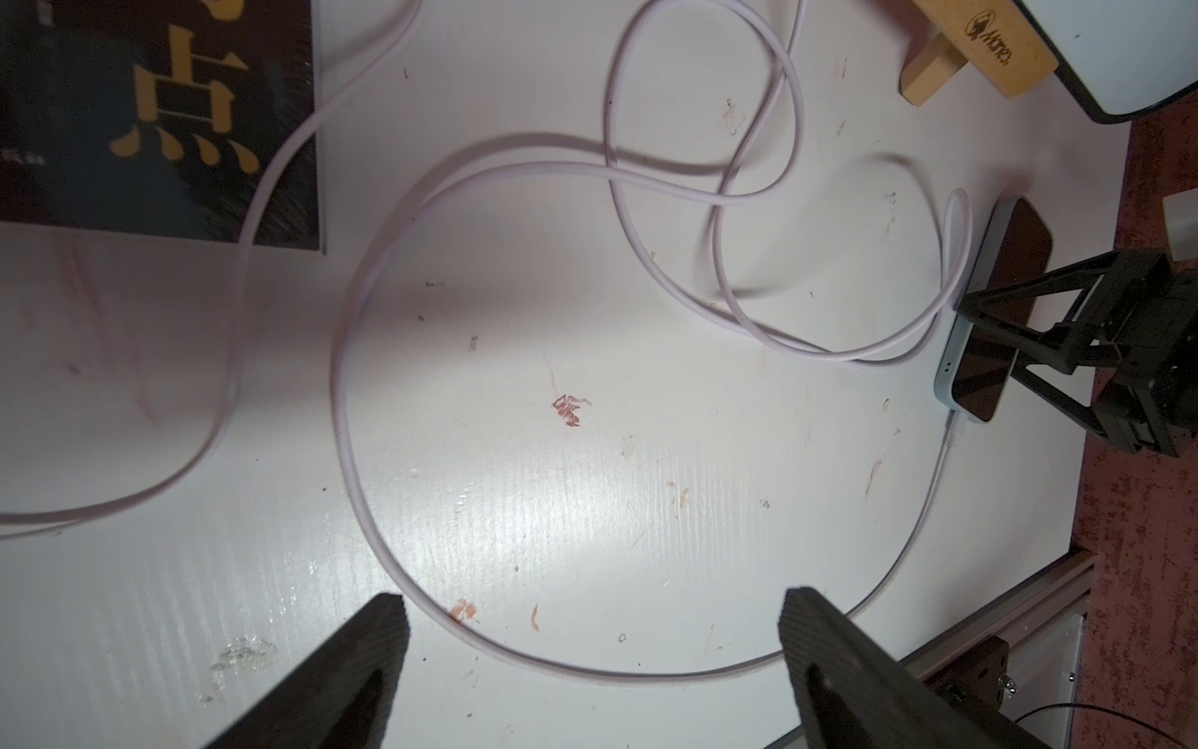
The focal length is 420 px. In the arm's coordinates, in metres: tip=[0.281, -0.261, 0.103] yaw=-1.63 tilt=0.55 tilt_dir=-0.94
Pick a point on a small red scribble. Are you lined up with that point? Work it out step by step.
Small red scribble: pixel (568, 404)
Going straight down, the gripper lands at: (502, 473)
Error right in the image ≈ 0.030 m
Error up in the image ≈ 0.026 m
Image right, in the arm's axes = (cos(yaw), sin(yaw)) = (cos(-1.63), sin(-1.63)) = (-0.059, -0.998)
Image up, in the arm's axes = (-sin(yaw), cos(yaw)) = (0.998, -0.059)
Move = error right * image right + error up * image up = 0.030 * (-0.059, -0.998) + 0.026 * (0.998, -0.059) = (0.024, -0.031) m
New position = tip + move = (0.281, -0.261) + (0.024, -0.031) = (0.305, -0.292) m
Length of the move = sqrt(0.024^2 + (-0.031)^2) = 0.039 m
Lined up (within 0.02 m)? 0.039 >= 0.02, so no
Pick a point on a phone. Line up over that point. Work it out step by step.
Phone: pixel (1017, 243)
Going straight down, the gripper lands at: (502, 473)
Error right in the image ≈ 0.373 m
Error up in the image ≈ 0.109 m
Image right, in the arm's axes = (cos(yaw), sin(yaw)) = (cos(-1.63), sin(-1.63)) = (-0.059, -0.998)
Image up, in the arm's axes = (-sin(yaw), cos(yaw)) = (0.998, -0.059)
Move = error right * image right + error up * image up = 0.373 * (-0.059, -0.998) + 0.109 * (0.998, -0.059) = (0.087, -0.379) m
New position = tip + move = (0.281, -0.261) + (0.087, -0.379) = (0.368, -0.640) m
Length of the move = sqrt(0.087^2 + (-0.379)^2) = 0.389 m
Lined up to begin with (within 0.02 m)? 0.389 >= 0.02, so no
